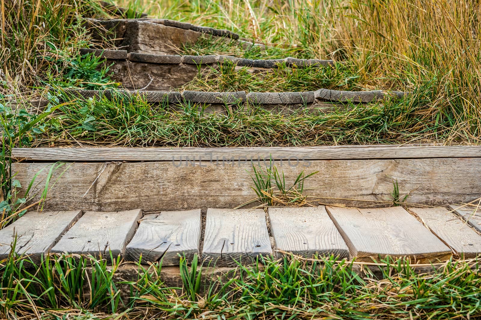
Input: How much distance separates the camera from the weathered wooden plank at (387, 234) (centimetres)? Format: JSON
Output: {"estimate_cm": 90.0}
